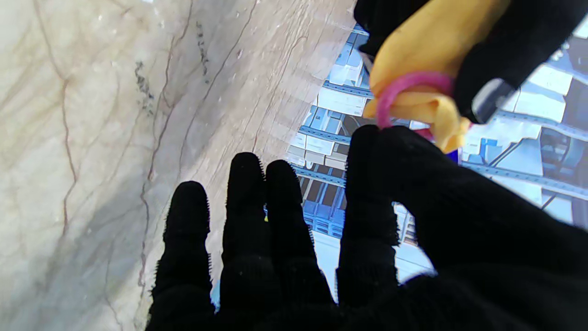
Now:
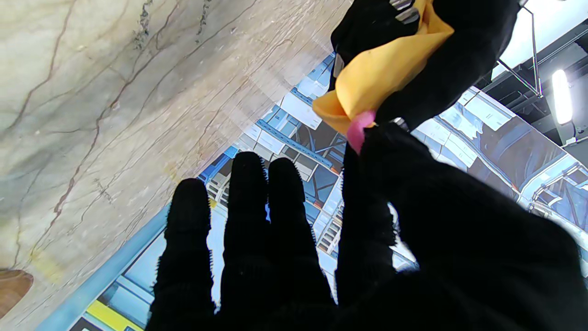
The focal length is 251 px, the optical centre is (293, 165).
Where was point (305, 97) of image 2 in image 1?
[340, 86]
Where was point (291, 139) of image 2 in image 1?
[339, 134]
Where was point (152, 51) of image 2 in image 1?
[165, 111]
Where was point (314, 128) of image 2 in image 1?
[359, 114]
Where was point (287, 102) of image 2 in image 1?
[323, 98]
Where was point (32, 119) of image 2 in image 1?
[79, 221]
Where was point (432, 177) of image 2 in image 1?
on the gripper
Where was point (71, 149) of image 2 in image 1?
[129, 230]
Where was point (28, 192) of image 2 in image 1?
[107, 281]
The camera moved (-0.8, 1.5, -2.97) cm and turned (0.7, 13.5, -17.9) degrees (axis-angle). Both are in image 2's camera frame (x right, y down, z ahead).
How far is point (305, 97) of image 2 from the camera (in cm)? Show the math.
In image 1: (340, 86)
Lens distortion: small
Without the rotation = (340, 86) rotated by (-0.7, -13.5, 17.9) degrees = (302, 100)
Disparity in x = 302 - 305 = -3 px, too small to triangulate
Depth ≈ 67.2 cm
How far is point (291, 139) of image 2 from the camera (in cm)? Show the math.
In image 1: (339, 134)
Lens distortion: small
Without the rotation = (339, 134) rotated by (-0.7, -13.5, 17.9) degrees = (287, 144)
Disparity in y = 144 - 139 = 5 px, too small to triangulate
Depth ≈ 58.9 cm
